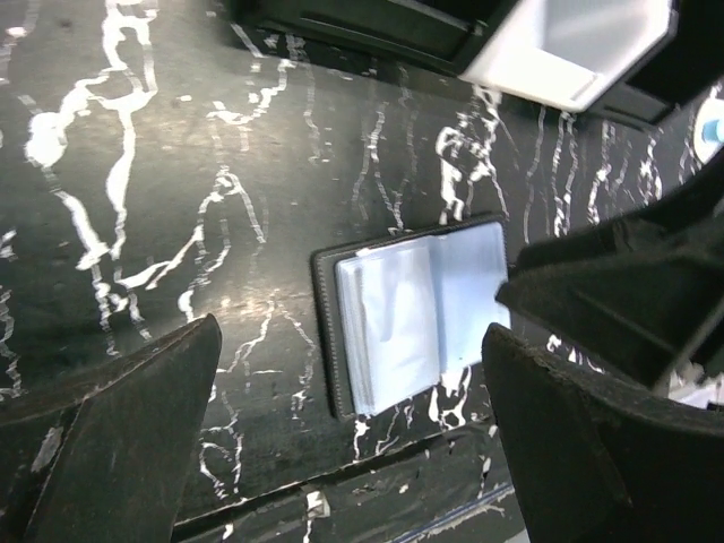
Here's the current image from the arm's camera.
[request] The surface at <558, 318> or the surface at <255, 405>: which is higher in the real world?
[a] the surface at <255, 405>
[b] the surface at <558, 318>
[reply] b
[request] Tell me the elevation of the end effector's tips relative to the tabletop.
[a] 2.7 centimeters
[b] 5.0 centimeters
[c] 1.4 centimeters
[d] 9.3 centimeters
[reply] d
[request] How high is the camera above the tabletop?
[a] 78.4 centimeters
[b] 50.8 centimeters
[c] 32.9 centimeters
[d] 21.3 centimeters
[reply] d
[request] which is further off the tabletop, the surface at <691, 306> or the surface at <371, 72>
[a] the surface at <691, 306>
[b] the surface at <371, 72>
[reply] a
